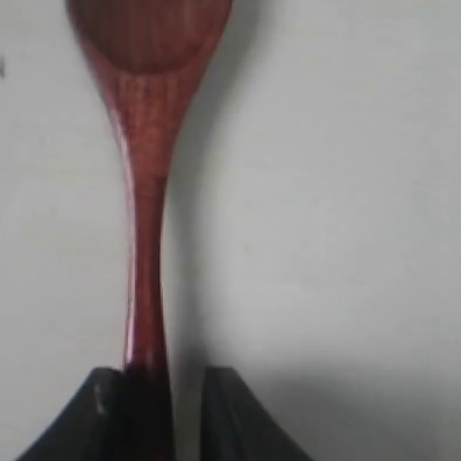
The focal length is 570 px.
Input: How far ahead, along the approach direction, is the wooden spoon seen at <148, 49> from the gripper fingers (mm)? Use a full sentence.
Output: Ignoring sideways offset, the wooden spoon seen at <148, 49> is ahead of the fingertips along the gripper's pointing direction by 35 millimetres.
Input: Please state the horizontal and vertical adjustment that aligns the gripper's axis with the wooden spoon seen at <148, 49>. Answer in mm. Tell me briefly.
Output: It's 4 millimetres to the left and 70 millimetres up.
